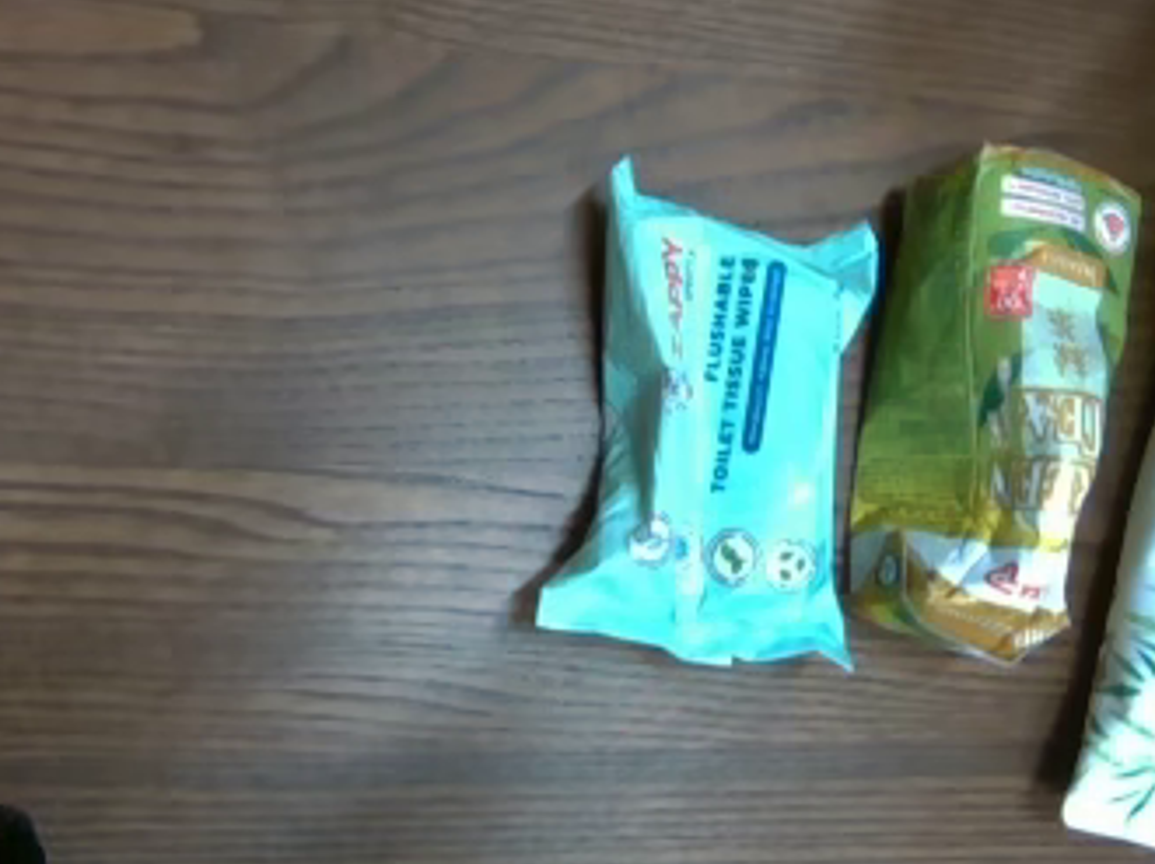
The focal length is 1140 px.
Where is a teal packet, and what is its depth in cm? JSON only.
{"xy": [701, 575], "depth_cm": 28.3}
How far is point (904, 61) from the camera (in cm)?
35.2
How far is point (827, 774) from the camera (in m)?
0.316
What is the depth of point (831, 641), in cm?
29.5
